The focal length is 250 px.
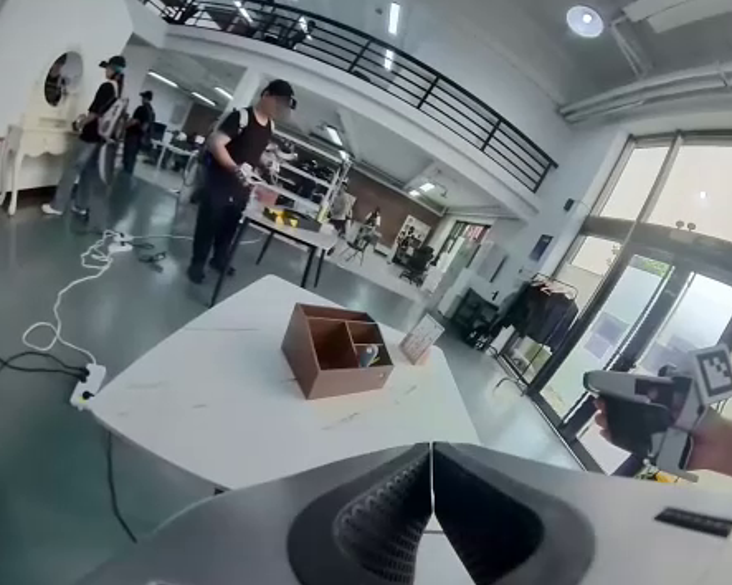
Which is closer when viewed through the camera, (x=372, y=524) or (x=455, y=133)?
(x=372, y=524)

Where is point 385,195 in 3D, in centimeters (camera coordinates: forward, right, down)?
(544.7, 38.5, -214.7)

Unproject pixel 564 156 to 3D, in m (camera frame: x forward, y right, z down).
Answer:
(3.566, 3.575, -2.775)

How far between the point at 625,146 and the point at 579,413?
4.463 m

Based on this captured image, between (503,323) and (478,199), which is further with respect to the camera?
(478,199)

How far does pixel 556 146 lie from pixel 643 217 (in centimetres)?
251.1

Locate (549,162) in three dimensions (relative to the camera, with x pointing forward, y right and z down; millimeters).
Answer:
(3717, 3308, -2619)

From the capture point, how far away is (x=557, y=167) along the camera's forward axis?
3.639 meters

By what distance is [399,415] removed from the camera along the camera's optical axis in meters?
0.502

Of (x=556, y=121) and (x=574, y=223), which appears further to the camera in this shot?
(x=556, y=121)

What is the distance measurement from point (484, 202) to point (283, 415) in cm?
552.7

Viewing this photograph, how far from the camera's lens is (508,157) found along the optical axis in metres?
3.799

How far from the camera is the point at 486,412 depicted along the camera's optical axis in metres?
2.076

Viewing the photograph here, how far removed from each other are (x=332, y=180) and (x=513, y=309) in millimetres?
3492

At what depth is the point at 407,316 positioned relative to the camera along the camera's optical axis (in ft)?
12.667

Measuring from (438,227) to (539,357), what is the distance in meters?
3.588

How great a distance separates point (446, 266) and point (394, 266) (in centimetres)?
115.8

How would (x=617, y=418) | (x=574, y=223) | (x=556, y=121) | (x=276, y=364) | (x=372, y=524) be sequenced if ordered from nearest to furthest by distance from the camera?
(x=372, y=524) < (x=617, y=418) < (x=276, y=364) < (x=574, y=223) < (x=556, y=121)

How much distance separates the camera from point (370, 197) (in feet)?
17.955

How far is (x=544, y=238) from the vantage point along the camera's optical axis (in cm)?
339.4

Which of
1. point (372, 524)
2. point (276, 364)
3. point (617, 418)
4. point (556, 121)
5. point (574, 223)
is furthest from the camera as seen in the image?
point (556, 121)

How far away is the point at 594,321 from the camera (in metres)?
2.278

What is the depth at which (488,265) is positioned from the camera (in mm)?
4395
